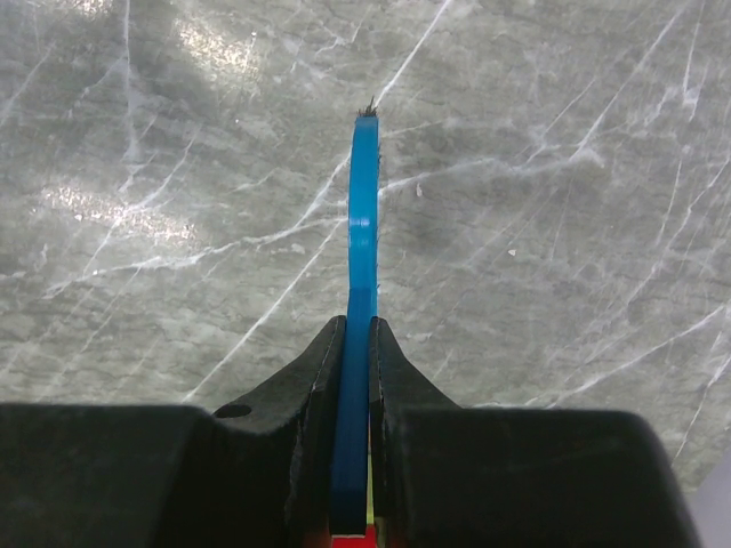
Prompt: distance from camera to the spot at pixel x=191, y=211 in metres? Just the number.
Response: 0.273

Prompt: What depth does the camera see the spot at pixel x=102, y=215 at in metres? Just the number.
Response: 0.269

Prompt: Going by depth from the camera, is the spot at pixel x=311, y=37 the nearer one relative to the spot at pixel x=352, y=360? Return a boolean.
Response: false

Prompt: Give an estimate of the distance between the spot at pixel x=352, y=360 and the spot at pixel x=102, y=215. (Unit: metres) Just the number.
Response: 0.225

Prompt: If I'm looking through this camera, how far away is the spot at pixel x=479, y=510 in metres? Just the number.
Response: 0.031

